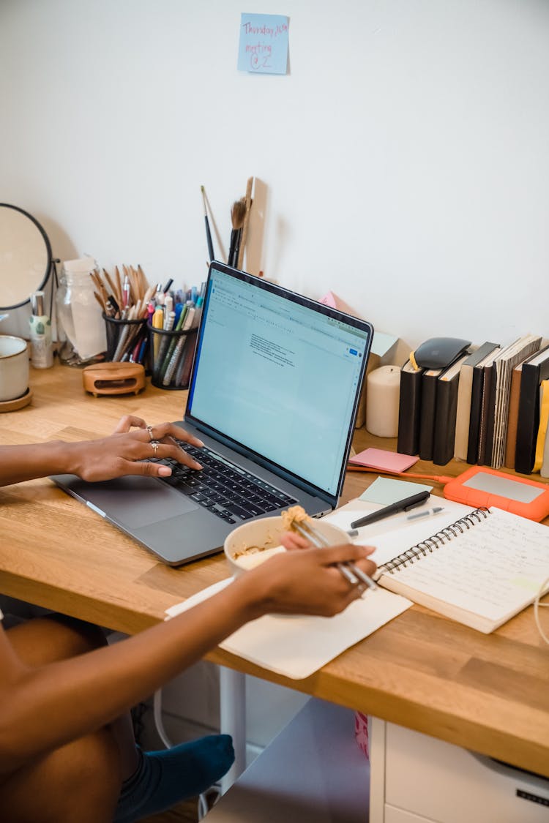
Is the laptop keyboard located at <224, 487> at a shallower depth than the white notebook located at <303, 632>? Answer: No
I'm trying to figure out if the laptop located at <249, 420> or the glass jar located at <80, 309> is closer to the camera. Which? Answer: The laptop
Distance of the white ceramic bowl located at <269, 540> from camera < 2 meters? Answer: Yes
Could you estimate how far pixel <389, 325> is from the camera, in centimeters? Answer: Around 184.1 centimeters
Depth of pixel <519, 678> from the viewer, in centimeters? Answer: Around 127.9 centimeters
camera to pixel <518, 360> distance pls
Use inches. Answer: Around 65.7 inches
